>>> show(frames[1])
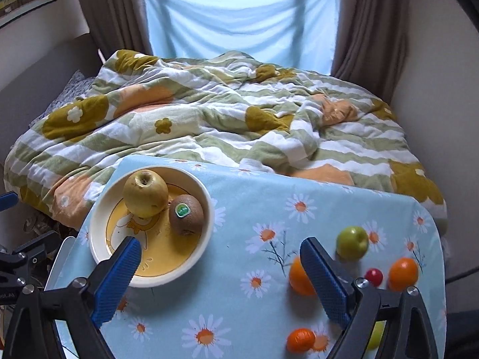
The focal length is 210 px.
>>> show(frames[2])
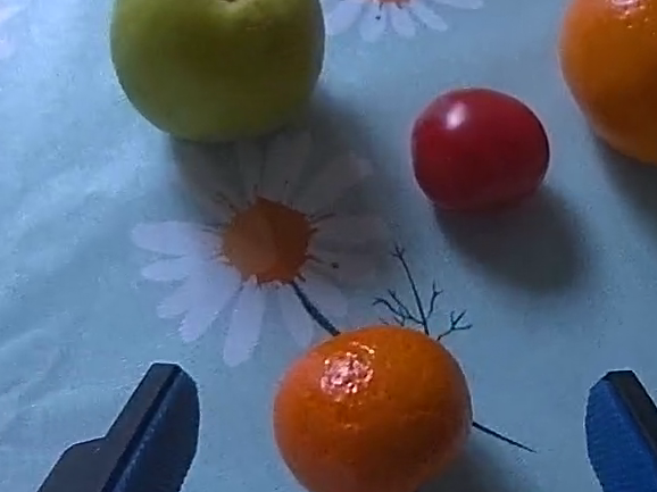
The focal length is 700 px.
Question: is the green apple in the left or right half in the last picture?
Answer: left

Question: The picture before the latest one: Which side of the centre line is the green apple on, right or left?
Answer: right

